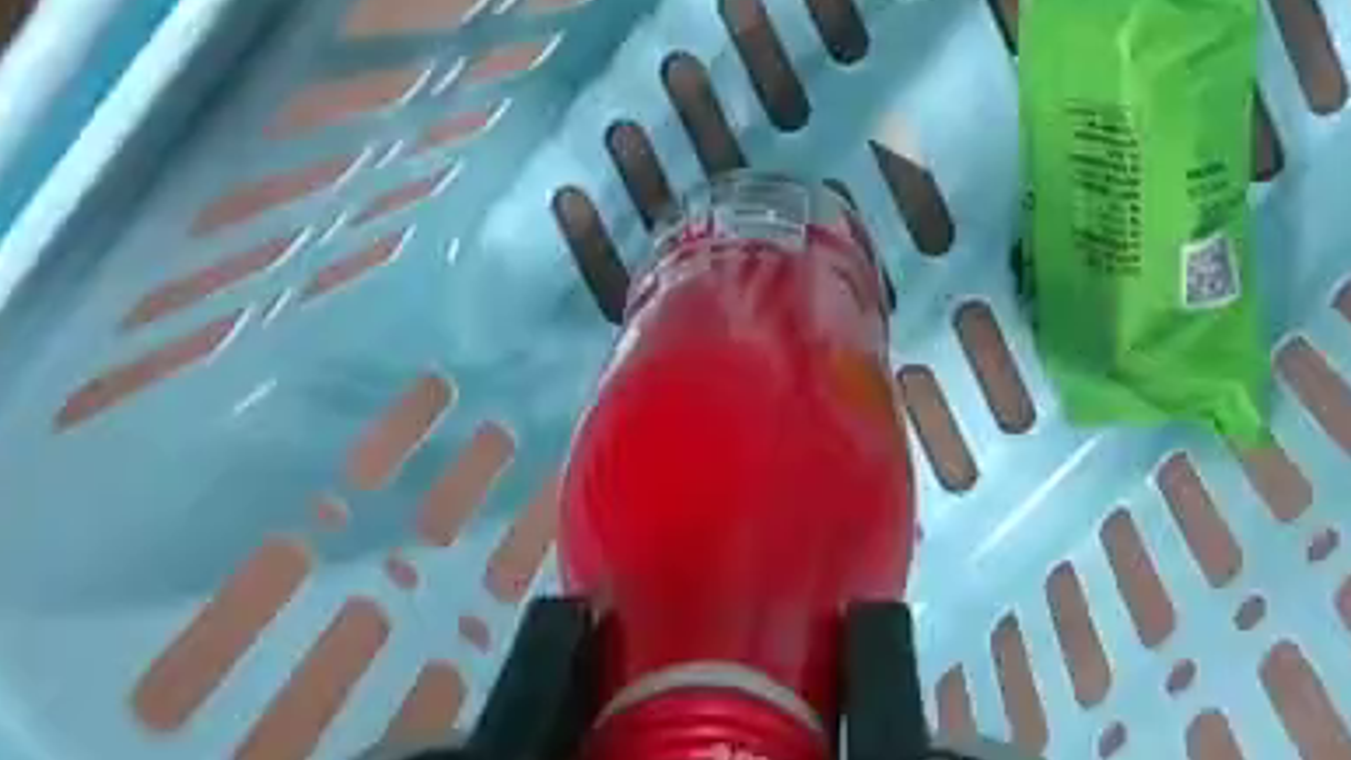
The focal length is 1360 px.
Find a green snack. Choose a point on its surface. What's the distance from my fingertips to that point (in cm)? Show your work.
Where the fingertips would meet: at (725, 663), depth ≈ 15.6 cm
Green snack: at (1139, 8), depth ≈ 27.0 cm
Ahead = object depth - fingertip depth = 27.0 - 15.6 = 11.4 cm
Right of the fingertips ≈ 7.6 cm
Down from the fingertips ≈ -9.0 cm
Distance = √(ahead² + right² + down²) = √(11.4² + 7.6² + (-9.0)²) = 16.4 cm
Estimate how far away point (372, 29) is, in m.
0.193
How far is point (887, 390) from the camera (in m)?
0.191
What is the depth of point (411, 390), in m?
0.313
